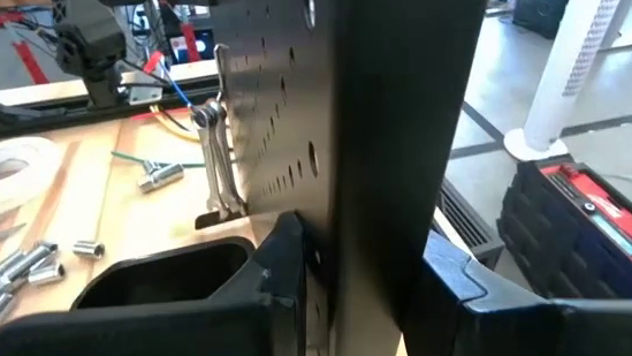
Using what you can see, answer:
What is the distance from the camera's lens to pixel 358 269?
7.6 centimetres

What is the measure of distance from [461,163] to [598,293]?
2.696 ft

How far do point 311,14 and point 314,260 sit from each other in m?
0.046

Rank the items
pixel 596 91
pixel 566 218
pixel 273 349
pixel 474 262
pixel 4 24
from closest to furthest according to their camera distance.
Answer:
pixel 273 349, pixel 474 262, pixel 566 218, pixel 4 24, pixel 596 91

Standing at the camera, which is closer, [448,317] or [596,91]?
[448,317]

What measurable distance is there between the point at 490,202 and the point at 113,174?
1419 mm

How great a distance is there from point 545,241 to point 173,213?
114.7 cm

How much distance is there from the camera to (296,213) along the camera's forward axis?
0.339ft

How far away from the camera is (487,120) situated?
1.981m

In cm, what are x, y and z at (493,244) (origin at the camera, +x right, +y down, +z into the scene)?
(19.6, 7.4, 40.7)

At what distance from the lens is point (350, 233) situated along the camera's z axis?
0.071m

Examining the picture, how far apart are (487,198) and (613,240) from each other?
24.63 inches

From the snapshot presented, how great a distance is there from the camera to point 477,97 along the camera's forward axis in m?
2.168

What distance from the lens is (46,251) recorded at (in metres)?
0.410

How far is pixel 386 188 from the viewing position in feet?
0.220

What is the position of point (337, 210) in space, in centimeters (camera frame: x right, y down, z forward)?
(0.4, 0.6, 6.9)

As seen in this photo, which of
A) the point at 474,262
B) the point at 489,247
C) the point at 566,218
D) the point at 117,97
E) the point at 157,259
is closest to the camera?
the point at 474,262

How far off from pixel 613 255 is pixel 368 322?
1.145m

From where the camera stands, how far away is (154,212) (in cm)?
46.3

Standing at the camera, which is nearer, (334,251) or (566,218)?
(334,251)

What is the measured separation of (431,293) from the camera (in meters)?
0.070

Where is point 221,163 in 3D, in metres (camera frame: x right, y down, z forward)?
(-0.074, -0.012, 0.298)

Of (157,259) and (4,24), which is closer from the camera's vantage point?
(157,259)
